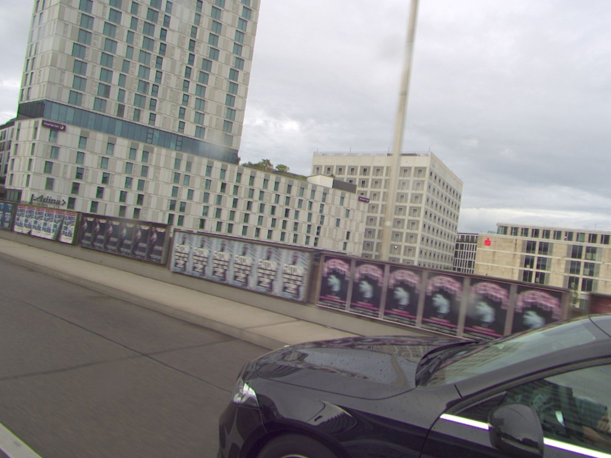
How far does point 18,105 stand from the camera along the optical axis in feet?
282

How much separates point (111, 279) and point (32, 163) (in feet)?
280

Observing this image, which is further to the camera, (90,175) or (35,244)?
(90,175)

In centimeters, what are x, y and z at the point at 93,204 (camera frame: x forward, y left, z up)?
(8318, 4147, 446)

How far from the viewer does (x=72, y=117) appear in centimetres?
8127

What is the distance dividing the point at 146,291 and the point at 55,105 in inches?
3441

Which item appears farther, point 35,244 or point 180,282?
point 35,244

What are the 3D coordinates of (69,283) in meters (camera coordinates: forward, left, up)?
(8.65, 4.82, -1.08)

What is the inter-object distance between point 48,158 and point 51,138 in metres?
3.74

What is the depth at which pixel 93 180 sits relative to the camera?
82.8 meters

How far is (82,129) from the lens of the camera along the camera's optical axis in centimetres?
8197

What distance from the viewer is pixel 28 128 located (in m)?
82.3

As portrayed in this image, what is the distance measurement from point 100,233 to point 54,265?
141 centimetres

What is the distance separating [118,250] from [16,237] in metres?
5.85

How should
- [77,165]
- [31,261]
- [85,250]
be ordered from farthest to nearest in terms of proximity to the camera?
[77,165] > [85,250] > [31,261]

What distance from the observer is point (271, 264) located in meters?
7.54

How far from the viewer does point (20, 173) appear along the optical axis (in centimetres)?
8226

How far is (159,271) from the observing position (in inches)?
375

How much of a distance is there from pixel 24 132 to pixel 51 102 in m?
9.38

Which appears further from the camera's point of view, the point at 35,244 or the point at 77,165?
the point at 77,165

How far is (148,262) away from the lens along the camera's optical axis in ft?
32.1

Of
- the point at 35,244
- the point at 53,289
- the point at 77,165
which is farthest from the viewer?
the point at 77,165

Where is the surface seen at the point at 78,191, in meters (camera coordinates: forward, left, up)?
(81.98, 43.79, 6.81)
